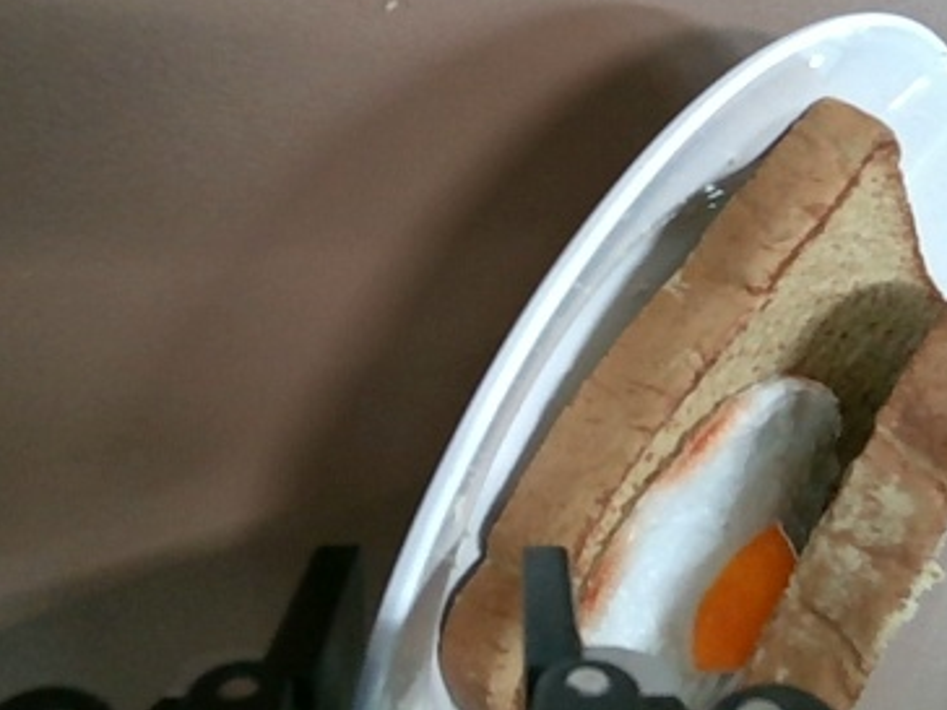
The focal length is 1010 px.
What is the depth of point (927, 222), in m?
0.25
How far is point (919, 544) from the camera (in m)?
0.17
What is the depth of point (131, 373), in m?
0.13
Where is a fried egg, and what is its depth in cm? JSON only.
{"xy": [745, 591], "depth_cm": 19.5}
